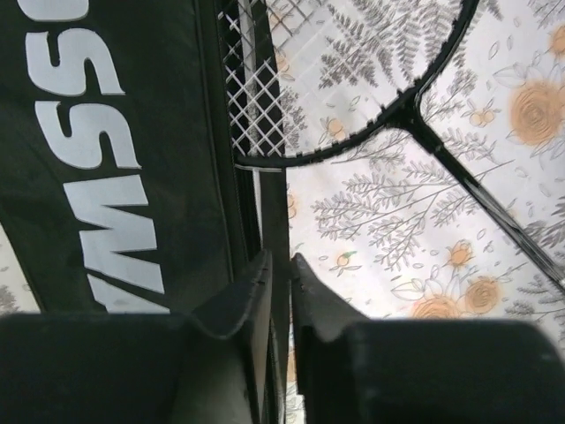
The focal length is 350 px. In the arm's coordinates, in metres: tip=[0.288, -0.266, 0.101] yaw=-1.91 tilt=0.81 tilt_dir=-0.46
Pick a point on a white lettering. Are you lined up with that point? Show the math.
White lettering: pixel (81, 44)
Where the gripper would land if lowered straight down: (267, 240)
Offset right in the picture ≈ -0.099 m
Offset up in the picture ≈ 0.105 m
Picture right, in the arm's axes = (cos(yaw), sin(yaw)) = (cos(-1.91), sin(-1.91)) = (-0.333, -0.943)
Picture up, in the arm's axes = (-sin(yaw), cos(yaw)) = (0.943, -0.333)
Move = offset right × picture right + offset up × picture up = -0.099 × (-0.333, -0.943) + 0.105 × (0.943, -0.333) = (0.132, 0.058) m
Goal = tip + move = (0.288, -0.266) + (0.132, 0.058) = (0.420, -0.208) m
Length of the move = √(0.132² + 0.058²) = 0.144 m
Lined up (within 0.02 m)? 0.144 ≥ 0.02, so no
